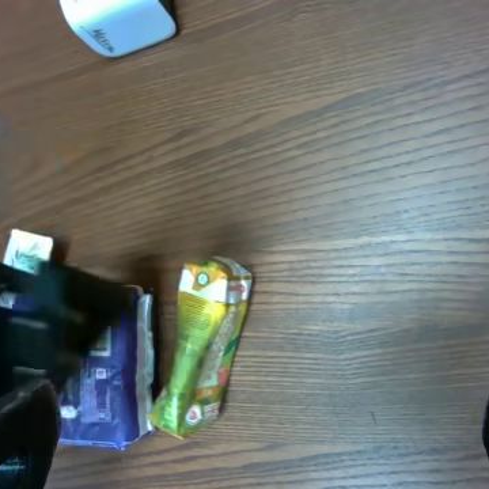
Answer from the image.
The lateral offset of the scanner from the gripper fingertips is 14.1 cm left.
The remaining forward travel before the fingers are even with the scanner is 36.9 cm.
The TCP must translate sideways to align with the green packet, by 5.3 cm left.
